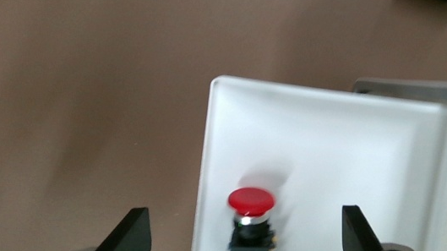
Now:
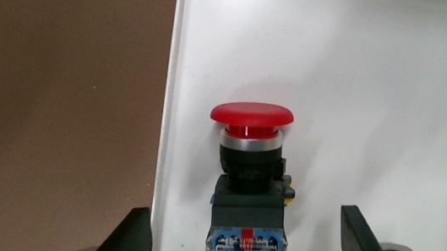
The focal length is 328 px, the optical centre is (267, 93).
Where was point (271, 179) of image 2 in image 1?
[262, 237]
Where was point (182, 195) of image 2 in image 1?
[210, 242]
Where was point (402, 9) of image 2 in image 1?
[343, 130]
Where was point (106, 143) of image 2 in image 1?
[144, 184]
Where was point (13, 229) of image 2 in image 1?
[77, 247]
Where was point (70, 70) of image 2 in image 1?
[117, 132]
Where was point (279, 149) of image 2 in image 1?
[266, 220]
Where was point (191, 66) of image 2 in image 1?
[214, 167]
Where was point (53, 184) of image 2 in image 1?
[106, 215]
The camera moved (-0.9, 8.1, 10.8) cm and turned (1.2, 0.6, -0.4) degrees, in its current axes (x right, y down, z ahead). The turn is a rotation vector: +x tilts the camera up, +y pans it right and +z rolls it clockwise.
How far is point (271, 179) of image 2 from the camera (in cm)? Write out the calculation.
Same point in image 1: (262, 237)
Lens distortion: small
Without the rotation = (262, 237) rotated by (-1.2, -0.6, 0.4) degrees = (257, 245)
Parallax in y = 245 − 179 = 66 px
Pixels from centre = 245 − 93 = 152 px
Depth = (focal length × move down − pixels from centre × move ahead) / parallax = (328 × 8.1 − 152 × 10.8) / 66 = (2656.8 − 1641.6) / 66 = 1015.2 / 66 = 15.4 cm
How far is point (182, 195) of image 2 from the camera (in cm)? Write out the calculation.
Same point in image 1: (210, 242)
Lens distortion: small
Without the rotation = (210, 242) rotated by (-1.2, -0.6, 0.4) degrees = (205, 250)
Parallax in y = 250 − 195 = 55 px
Pixels from centre = 250 − 93 = 157 px
Depth = (focal length × move down − pixels from centre × move ahead) / parallax = (328 × 8.1 − 157 × 10.8) / 55 = (2656.8 − 1695.6) / 55 = 961.2 / 55 = 17.5 cm
